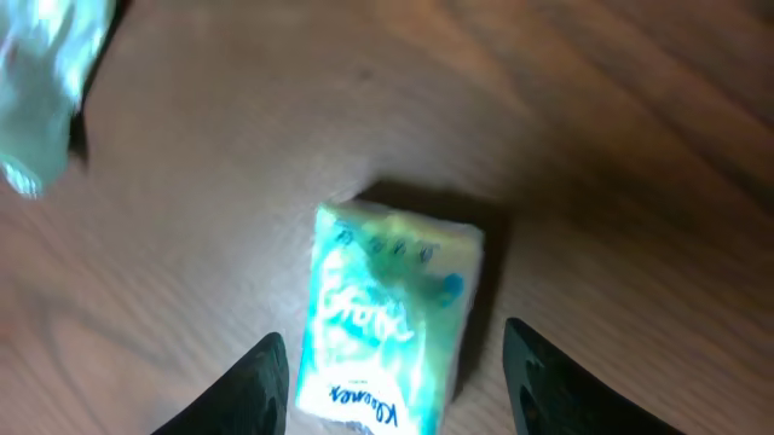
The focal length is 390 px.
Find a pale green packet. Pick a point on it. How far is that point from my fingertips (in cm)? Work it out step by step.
Where the fingertips would meet: pixel (382, 359), depth ≈ 9.5 cm
Pale green packet: pixel (396, 259), depth ≈ 11.3 cm
Forward = object depth − fingertip depth = 11.3 − 9.5 = 1.8 cm
Right of the fingertips ≈ 0.4 cm
Down from the fingertips ≈ -2.2 cm
Straight-line distance = √(forward² + right² + down²) = √(1.8² + 0.4² + (-2.2)²) = 2.9 cm
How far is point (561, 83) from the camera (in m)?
0.12
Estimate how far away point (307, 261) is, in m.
0.16
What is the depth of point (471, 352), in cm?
14.2
